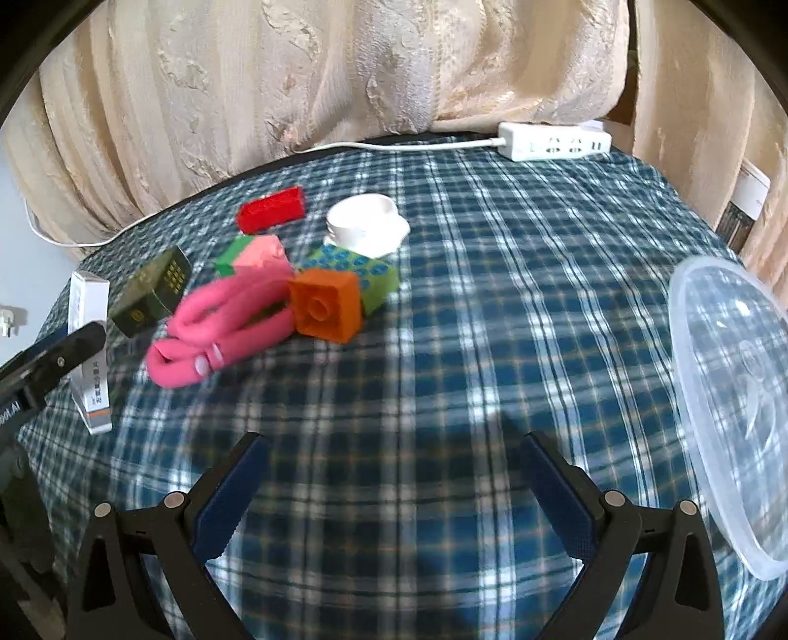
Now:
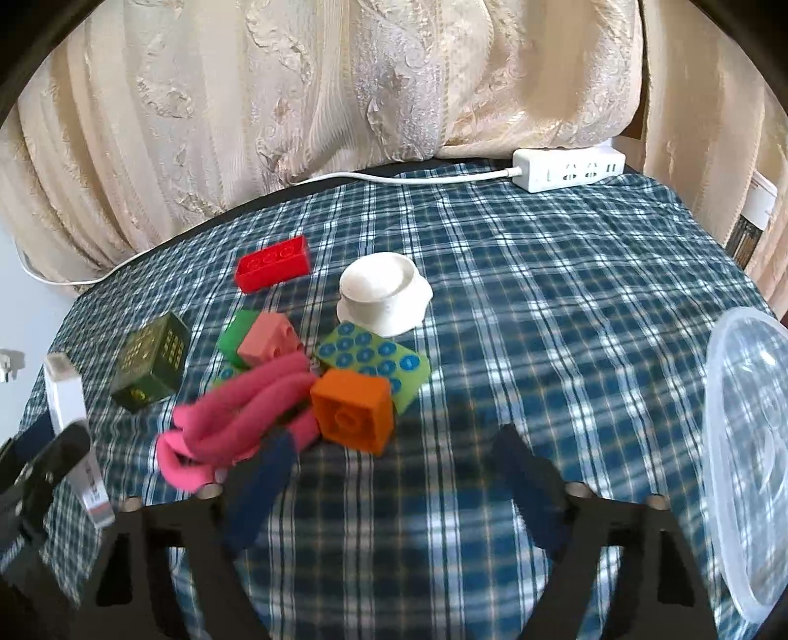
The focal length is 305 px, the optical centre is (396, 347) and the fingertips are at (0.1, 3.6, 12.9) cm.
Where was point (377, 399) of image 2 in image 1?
[345, 282]
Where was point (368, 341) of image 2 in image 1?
[346, 256]
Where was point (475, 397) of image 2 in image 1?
[437, 302]
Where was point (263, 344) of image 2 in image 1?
[254, 257]
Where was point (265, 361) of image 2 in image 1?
[253, 269]
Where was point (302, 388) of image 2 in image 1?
[283, 287]
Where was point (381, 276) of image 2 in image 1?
[364, 209]
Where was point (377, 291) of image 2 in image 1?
[358, 218]
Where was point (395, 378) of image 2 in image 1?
[365, 280]
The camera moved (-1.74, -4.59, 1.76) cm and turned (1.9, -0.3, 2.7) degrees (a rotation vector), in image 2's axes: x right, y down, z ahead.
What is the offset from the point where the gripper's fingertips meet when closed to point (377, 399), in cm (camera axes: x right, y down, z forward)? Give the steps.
In image 1: (345, 282)
Lens distortion: small
With the camera's turn undone = (345, 282) rotated by (-1.9, 0.3, -2.7) degrees = (344, 295)
Parallax in y = 295 - 399 = -104 px
Pixels from centre = 295 - 347 = -52 px
Depth = (focal length × move down - pixels from centre × move ahead) / parallax = (305 × (-4.59) - (-52) × 1.76) / (-104) = (-1399.95 - (-91.52)) / (-104) = -1308.43 / (-104) = 12.6 cm
Right of the camera = (x - centre x) × depth / focal length = (377 - 396) × 12.6 / 305 = -0.8 cm
Down from the camera = (y - centre y) × depth / focal length = (399 - 347) × 12.6 / 305 = 2.1 cm
From the fingertips = (right, down, depth) - fingertips = (-0.8, 2.1, 12.6) - (0.1, 3.6, 12.9) = (-0.9, -1.5, -0.3) cm
Between the fingers? maybe
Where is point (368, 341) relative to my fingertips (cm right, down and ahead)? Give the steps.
In image 1: (346, 256)
Lens distortion: small
With the camera's turn undone = (346, 256) rotated by (-1.9, 0.3, -2.7) degrees = (344, 269)
Parallax in y = 269 - 341 = -72 px
Pixels from centre = 269 - 347 = -78 px
Depth = (focal length × move down - pixels from centre × move ahead) / parallax = (305 × (-4.59) - (-78) × 1.76) / (-72) = (-1399.95 - (-137.28)) / (-72) = -1262.67 / (-72) = 17.5 cm
Right of the camera = (x - centre x) × depth / focal length = (368 - 396) × 17.5 / 305 = -1.6 cm
Down from the camera = (y - centre y) × depth / focal length = (341 - 347) × 17.5 / 305 = -0.3 cm
From the fingertips = (right, down, depth) - fingertips = (-1.6, -0.3, 17.5) - (0.1, 3.6, 12.9) = (-1.7, -3.9, 4.6) cm
Between the fingers? no
